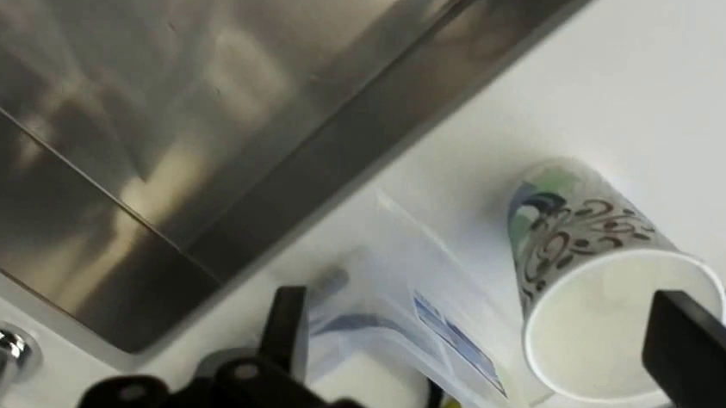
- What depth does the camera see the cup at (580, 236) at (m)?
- About 0.268 m from the camera.
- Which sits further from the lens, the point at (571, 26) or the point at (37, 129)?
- The point at (37, 129).
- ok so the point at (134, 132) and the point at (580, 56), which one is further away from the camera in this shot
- The point at (134, 132) is further away.
